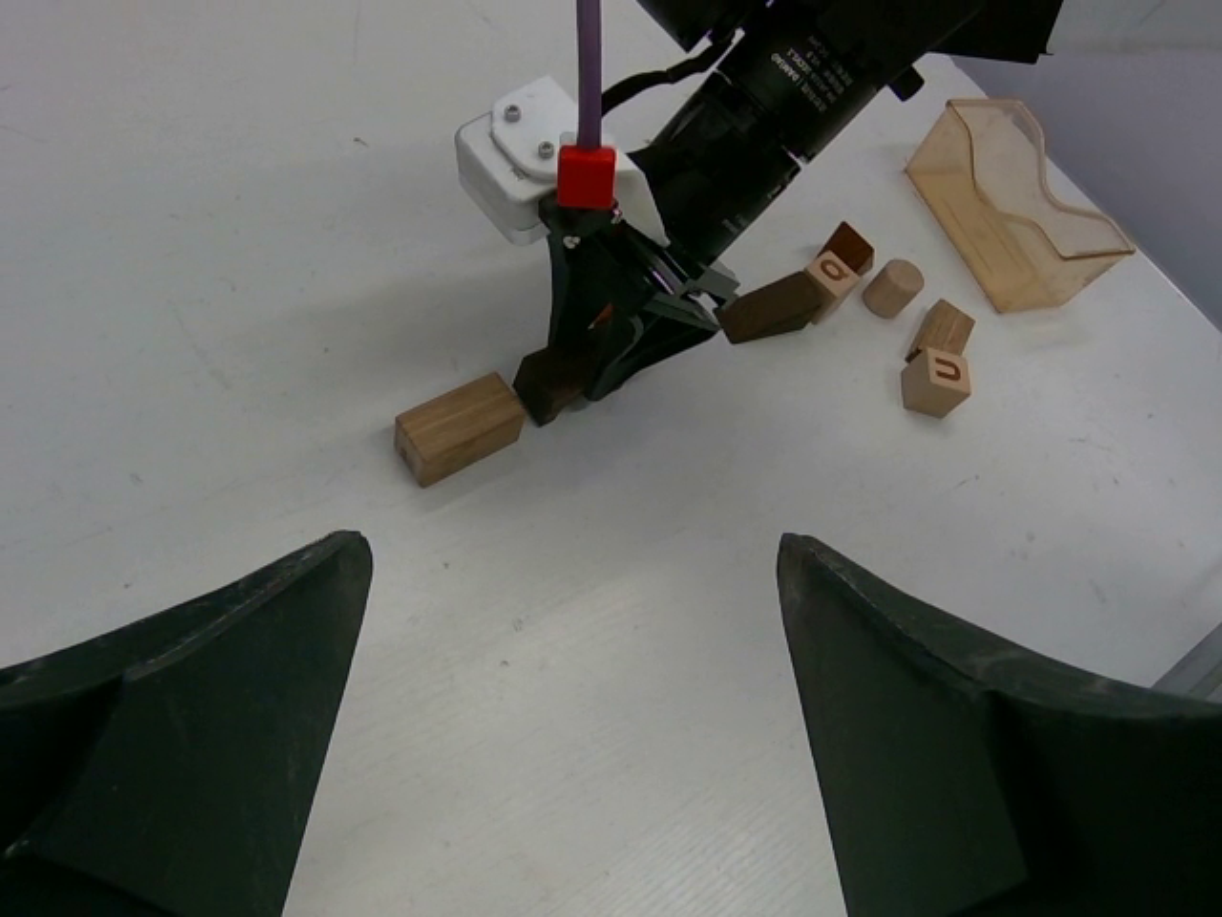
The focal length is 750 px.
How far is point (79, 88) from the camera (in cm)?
44.3
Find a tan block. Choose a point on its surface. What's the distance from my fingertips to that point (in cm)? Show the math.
Where the fingertips would meet: at (569, 550), depth ≈ 14.9 cm
Tan block: at (478, 419), depth ≈ 37.5 cm
Forward = object depth - fingertip depth = 37.5 - 14.9 = 22.6 cm
Right of the fingertips ≈ -5.4 cm
Down from the fingertips ≈ -4.0 cm
Distance = √(forward² + right² + down²) = √(22.6² + (-5.4)² + (-4.0)²) = 23.6 cm
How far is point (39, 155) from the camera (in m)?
0.415
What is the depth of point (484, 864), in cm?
31.2
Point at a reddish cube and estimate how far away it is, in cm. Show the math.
Location: (587, 170)
Edges: (585, 207), (587, 149)
Apparent size = √((587 - 585)² + (207 - 149)²) = 58 px
Physical size ≈ 1.8 cm
Depth = focal length × physical size / apparent size = 750 × 1.8 / 58 = 23.3 cm
